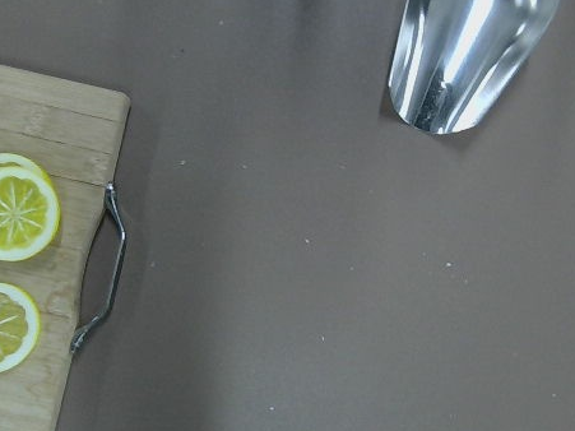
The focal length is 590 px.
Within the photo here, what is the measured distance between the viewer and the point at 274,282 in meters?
0.417

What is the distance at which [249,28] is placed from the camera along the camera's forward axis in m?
0.424

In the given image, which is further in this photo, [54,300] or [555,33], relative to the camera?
[555,33]

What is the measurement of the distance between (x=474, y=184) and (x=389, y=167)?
0.064 meters

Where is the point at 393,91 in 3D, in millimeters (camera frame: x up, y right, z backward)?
(87, 74, -410)

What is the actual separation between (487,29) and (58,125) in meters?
0.298

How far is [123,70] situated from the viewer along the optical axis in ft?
1.384

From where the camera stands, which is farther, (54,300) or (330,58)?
(330,58)

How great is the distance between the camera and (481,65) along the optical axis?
402 millimetres

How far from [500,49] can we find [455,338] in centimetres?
20.6

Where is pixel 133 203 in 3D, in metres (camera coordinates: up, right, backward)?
(0.008, -0.107, -0.418)

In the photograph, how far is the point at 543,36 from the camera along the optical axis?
16.74 inches

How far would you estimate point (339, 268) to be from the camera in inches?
16.46

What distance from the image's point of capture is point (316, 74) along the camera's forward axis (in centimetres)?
42.3

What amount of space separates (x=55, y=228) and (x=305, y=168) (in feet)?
0.557

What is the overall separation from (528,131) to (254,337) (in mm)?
247

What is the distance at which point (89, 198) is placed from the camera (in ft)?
1.317

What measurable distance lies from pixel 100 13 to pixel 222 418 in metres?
0.297

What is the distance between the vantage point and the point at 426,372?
1.365 ft

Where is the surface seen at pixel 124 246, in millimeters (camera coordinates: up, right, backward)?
(-22, -113, -415)
